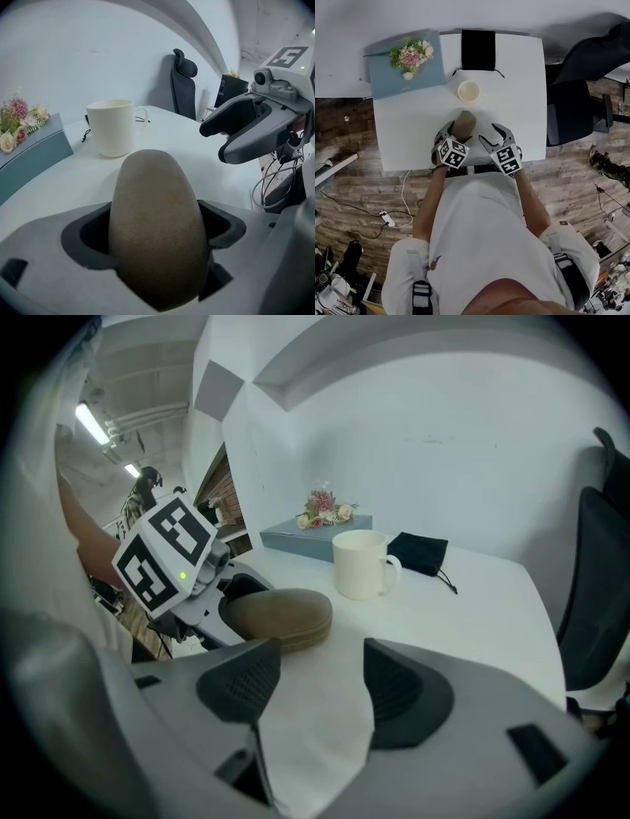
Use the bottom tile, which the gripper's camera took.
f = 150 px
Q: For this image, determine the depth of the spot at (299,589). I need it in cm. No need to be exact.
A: 20
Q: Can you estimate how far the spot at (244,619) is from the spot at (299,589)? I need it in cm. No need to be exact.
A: 8
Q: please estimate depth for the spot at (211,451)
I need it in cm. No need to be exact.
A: 101
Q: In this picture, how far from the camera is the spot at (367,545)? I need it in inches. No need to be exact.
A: 10
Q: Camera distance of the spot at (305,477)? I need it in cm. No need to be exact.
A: 64
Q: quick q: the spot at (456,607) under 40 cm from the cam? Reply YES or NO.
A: YES.
